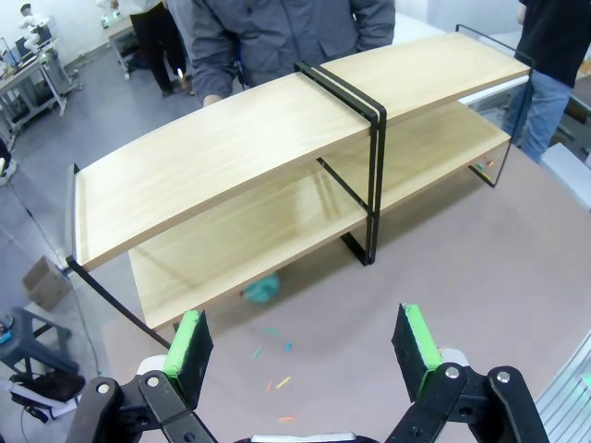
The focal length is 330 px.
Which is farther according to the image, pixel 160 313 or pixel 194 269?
pixel 194 269

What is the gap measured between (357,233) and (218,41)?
0.54 m

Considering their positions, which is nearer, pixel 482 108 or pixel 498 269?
pixel 498 269

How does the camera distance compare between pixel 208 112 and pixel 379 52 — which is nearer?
pixel 208 112

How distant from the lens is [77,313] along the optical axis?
1615mm

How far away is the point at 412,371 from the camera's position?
0.345 ft

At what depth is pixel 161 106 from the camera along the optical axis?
2.60m

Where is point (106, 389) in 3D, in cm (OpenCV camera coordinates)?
(-5.7, 5.0, 8.2)

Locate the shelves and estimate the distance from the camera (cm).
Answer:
(268,157), 39.5 cm

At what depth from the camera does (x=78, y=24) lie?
304.3 centimetres

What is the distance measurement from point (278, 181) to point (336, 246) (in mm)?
192

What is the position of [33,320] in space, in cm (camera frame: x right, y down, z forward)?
(-157.0, 56.6, 151.9)

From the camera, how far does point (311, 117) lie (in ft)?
1.42

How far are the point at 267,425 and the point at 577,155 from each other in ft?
8.79

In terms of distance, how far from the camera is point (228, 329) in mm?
623

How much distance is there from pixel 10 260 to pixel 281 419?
247.9 centimetres

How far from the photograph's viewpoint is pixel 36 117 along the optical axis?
320.0 centimetres

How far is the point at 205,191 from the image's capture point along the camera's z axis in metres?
0.38
